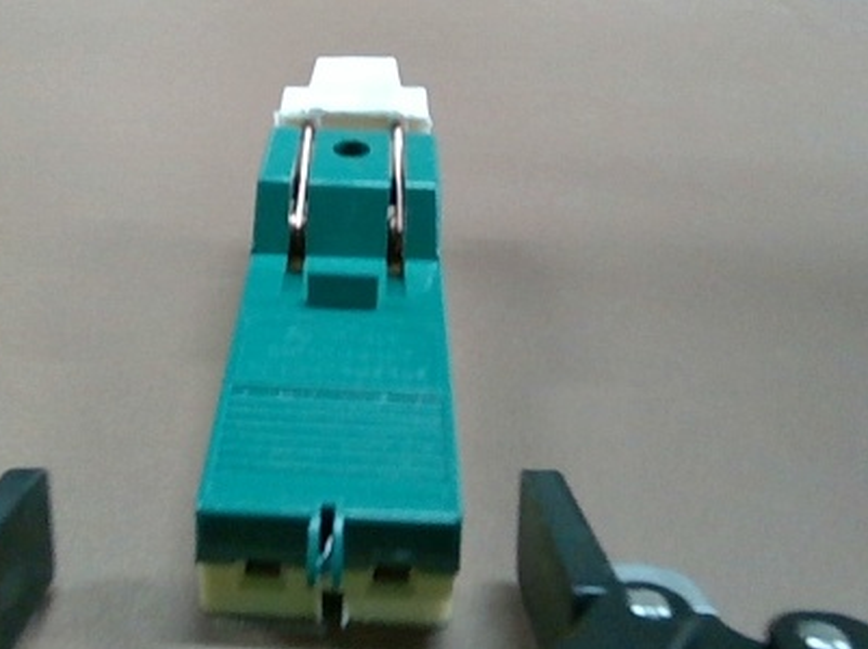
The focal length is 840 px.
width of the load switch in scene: 0.043 metres.
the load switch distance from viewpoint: 0.156 metres.
